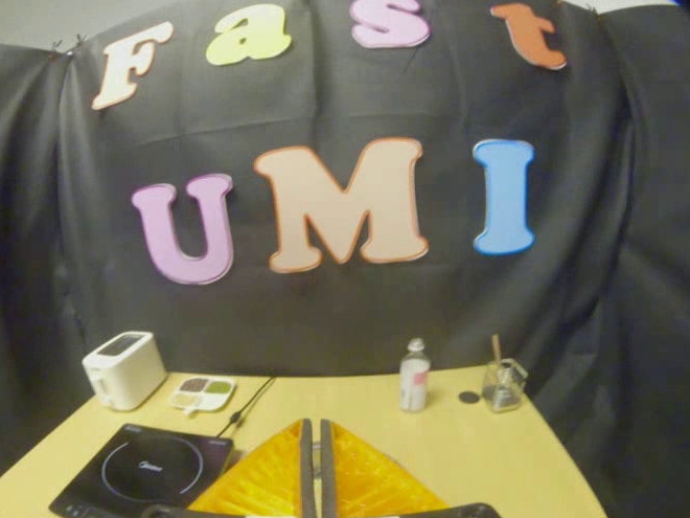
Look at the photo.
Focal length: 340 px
- Straight-line distance, the toaster at (123, 368) to the small dish at (203, 391)? Round it. Tell me briefly.
- Roughly 20 cm in a straight line.
- please estimate depth for the cooktop at (143, 476)
Round it. Tell me briefly.
- 33 cm or so.
- How far does the camera sit from pixel (377, 105)? Round it. Tell me briefly.
- Approximately 70 cm.
- Of the toaster at (123, 368) and the small dish at (203, 391), which one is farther from the camera? Tell me briefly.
- The small dish lies farther out.
- how far is it pixel (199, 220) to the bottle at (414, 378)
Round it. Tell me briefly.
- I get 64 cm.
- From where this photo was taken, how far away is pixel (277, 417)? Round it. Tell me briefly.
- 63 cm or so.
- how far the cooktop at (143, 476) from pixel (277, 417)
Round it. Tell me briefly.
- It's about 34 cm.
